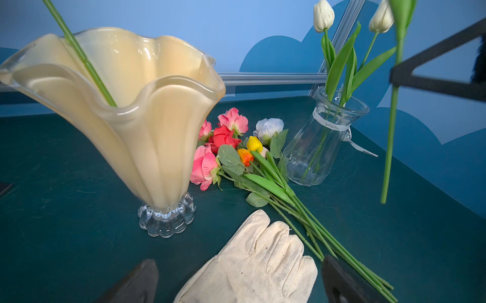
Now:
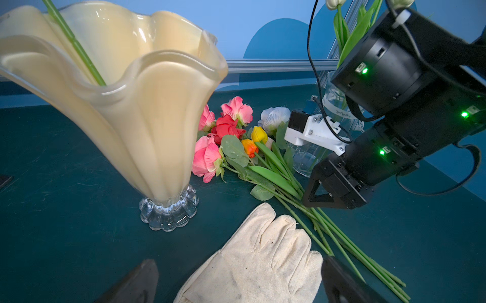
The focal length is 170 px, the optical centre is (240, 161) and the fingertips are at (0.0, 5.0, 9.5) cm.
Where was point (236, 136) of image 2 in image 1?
[232, 146]
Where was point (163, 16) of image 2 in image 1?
[167, 40]
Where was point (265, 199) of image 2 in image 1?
[260, 205]
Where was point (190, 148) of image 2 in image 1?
[190, 159]
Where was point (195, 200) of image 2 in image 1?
[192, 207]
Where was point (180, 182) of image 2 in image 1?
[179, 190]
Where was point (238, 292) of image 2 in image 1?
[234, 296]
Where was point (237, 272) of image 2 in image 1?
[233, 277]
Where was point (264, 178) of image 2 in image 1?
[259, 186]
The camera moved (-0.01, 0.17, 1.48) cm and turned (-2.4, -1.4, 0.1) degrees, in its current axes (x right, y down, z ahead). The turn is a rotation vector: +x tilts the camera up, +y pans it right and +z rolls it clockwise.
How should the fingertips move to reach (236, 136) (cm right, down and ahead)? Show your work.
Same point in image 1: (232, 146)
Lens distortion: small
Without the rotation = (232, 146) rotated by (2.4, 1.4, -0.1) degrees = (236, 139)
Disparity in y = 139 - 136 = 3 px, too small to triangulate
Estimated depth ≈ 34.0 cm
Right of the camera ≈ -0.8 cm
Down from the camera ≈ -4.7 cm
Offset = (right, down, depth) - fingertips = (-0.8, -4.7, 34.0) - (0.0, 5.0, 9.5) = (-0.8, -9.7, 24.5) cm
Between the fingers? no
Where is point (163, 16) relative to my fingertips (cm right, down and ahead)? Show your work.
Same point in image 1: (167, 40)
Lens distortion: small
Without the rotation = (167, 40) rotated by (2.4, 1.4, -0.1) degrees = (169, 30)
Disparity in y = 30 - 16 = 14 px
Pixels from centre = 30 - 161 = -131 px
Depth = (focal length * move down - pixels from centre * move ahead) / disparity = (170 * 0.17 - (-131) * 1.48) / 14 = (28.9 - (-193.88)) / 14 = 222.78 / 14 = 15.9 cm
Right of the camera ≈ -7.1 cm
Down from the camera ≈ -12.8 cm
Offset = (right, down, depth) - fingertips = (-7.1, -12.8, 15.9) - (0.0, 5.0, 9.5) = (-7.1, -17.8, 6.4) cm
Between the fingers? no
